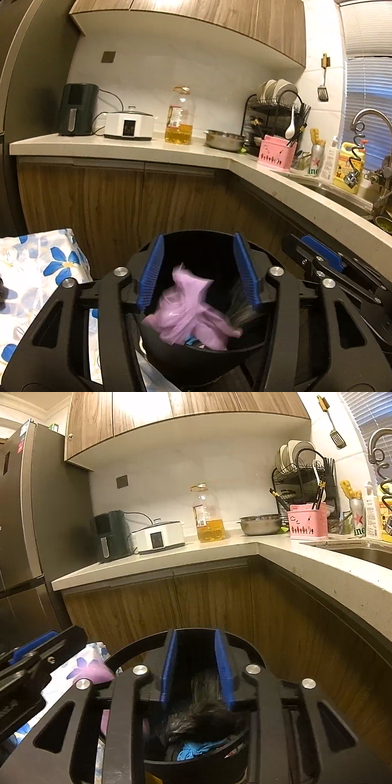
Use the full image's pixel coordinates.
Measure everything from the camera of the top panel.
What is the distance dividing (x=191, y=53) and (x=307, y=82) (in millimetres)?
821

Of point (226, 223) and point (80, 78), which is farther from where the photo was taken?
point (80, 78)

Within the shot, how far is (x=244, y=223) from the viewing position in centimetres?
64.7

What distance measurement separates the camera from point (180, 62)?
998mm

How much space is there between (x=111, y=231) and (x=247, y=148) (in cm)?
99.4

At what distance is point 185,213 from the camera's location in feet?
2.616

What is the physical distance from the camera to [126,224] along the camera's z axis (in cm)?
73.6

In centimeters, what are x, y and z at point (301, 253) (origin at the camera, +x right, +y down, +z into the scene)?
(8.5, 4.6, 12.5)

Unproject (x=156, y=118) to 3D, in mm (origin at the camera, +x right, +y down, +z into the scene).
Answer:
(-260, -499, 1103)

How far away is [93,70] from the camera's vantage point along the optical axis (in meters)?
0.860

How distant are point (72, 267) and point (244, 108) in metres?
1.386

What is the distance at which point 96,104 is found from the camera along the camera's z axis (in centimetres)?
87.1

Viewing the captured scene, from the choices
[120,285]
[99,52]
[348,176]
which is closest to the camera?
[120,285]

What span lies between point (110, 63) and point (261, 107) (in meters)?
1.076

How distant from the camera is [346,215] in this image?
0.268 metres

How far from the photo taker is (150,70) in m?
0.973

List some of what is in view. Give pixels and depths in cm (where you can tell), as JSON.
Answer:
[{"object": "dish rack", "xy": [274, 115]}, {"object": "L-shaped counter", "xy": [141, 148], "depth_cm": 63.3}, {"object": "black round bin", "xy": [196, 357]}, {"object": "steel bowl", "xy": [224, 140], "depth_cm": 104.8}, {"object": "blurred pink plastic bag", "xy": [190, 313]}, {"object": "oil bottle", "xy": [179, 118], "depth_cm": 94.2}]

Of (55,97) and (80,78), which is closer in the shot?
(55,97)
